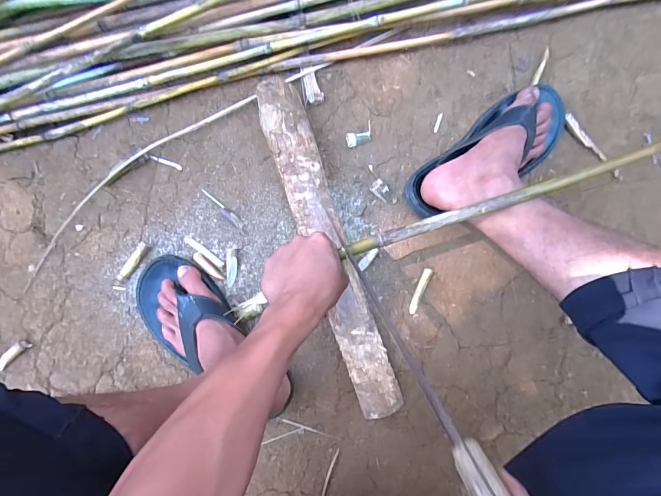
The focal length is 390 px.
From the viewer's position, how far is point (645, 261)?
386mm

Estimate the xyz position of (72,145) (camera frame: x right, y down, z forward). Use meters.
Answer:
(-0.397, -0.157, 0.598)

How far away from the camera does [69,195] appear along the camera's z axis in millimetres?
596

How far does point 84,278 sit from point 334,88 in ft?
1.59

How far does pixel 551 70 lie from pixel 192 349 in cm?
69.7

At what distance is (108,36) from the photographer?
573 mm

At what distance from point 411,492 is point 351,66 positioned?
2.168 feet

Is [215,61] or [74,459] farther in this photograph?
[215,61]

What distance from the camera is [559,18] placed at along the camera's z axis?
2.112 feet

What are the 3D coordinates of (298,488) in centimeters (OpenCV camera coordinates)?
(-4.7, 35.1, 56.9)

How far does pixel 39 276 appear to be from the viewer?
0.59 m

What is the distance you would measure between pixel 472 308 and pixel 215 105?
0.51 metres

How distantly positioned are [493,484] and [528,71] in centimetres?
60.6

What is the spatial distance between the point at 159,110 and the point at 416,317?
0.51 metres

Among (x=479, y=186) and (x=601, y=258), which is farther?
(x=479, y=186)

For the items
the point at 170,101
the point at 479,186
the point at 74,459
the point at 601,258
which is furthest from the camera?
the point at 170,101

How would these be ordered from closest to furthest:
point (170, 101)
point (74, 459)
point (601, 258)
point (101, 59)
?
point (74, 459)
point (601, 258)
point (101, 59)
point (170, 101)

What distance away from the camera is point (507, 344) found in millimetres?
592

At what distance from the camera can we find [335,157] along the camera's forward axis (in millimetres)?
615

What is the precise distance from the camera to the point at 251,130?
615mm

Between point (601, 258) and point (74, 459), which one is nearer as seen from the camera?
point (74, 459)

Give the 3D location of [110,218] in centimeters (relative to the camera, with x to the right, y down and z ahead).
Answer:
(-33.5, -4.4, 59.2)

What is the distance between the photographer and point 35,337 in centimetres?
57.5
